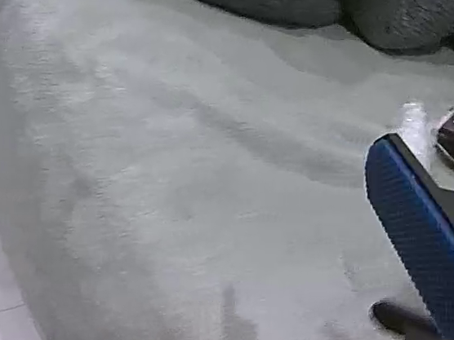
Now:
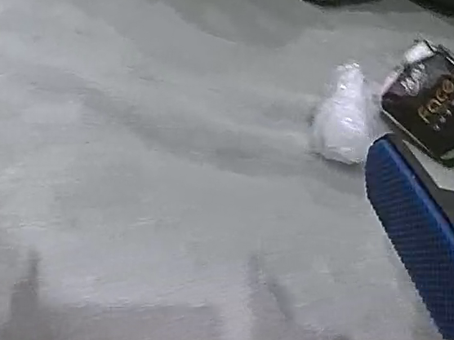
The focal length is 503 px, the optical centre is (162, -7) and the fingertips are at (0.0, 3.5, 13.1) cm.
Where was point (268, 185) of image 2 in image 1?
[344, 194]
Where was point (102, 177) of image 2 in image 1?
[212, 178]
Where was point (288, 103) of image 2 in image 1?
[361, 130]
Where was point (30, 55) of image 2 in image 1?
[148, 73]
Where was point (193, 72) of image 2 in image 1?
[285, 99]
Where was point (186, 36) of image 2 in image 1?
[279, 69]
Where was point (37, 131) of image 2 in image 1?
[155, 137]
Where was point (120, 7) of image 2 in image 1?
[223, 40]
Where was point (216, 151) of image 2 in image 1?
[305, 164]
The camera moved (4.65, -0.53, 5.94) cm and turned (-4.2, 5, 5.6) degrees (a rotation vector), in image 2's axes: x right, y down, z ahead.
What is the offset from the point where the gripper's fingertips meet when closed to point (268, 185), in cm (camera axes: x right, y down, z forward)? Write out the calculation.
In image 1: (344, 194)
Lens distortion: too large to triangulate
Estimated depth ≈ 24.8 cm
Right of the camera ≈ 5.6 cm
Down from the camera ≈ 10.1 cm
Offset = (right, down, depth) - fingertips = (5.6, 10.1, 24.8) - (0.0, 3.5, 13.1) = (5.6, 6.6, 11.7) cm
Is that point where the fingertips would close? no
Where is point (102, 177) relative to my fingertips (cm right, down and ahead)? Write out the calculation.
In image 1: (212, 178)
Lens distortion: too large to triangulate
Estimated depth ≈ 24.8 cm
Right of the camera ≈ -3.1 cm
Down from the camera ≈ 9.6 cm
Offset = (right, down, depth) - fingertips = (-3.1, 9.6, 24.8) - (0.0, 3.5, 13.1) = (-3.1, 6.1, 11.7) cm
Is that point where the fingertips would close? no
